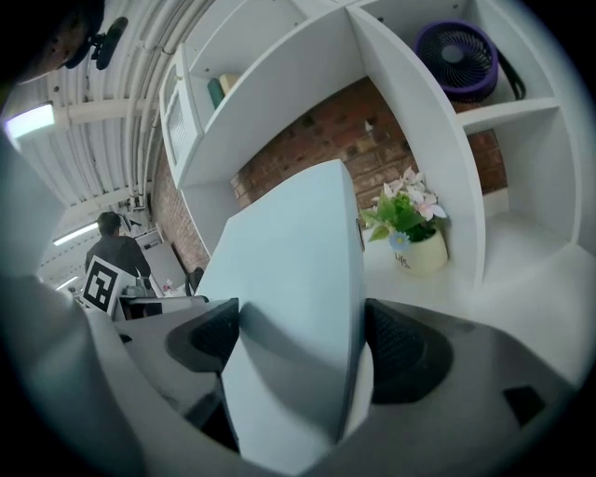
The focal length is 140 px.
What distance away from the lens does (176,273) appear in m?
1.94

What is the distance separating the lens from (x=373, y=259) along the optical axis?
393 mm

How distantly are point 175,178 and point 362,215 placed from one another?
26.10 inches

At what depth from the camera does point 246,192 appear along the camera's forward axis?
0.72 meters

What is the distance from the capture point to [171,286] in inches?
70.92

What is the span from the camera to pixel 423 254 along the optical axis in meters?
0.22

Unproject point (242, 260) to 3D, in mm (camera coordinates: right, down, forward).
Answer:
(-47, 22, 113)

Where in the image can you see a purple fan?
(462, 51)

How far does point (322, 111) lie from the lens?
40.9 centimetres

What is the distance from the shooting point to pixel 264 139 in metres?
0.45

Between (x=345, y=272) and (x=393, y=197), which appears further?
(x=393, y=197)

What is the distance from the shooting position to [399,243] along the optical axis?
0.21 meters

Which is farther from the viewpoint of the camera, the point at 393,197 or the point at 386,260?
the point at 386,260

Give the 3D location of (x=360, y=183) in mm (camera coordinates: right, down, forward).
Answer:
(215, -179, 451)

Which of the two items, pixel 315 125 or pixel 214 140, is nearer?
pixel 214 140

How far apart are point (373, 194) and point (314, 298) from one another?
0.48 m

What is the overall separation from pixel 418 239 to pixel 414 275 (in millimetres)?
80

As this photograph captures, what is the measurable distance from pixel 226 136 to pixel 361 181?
17.91 inches
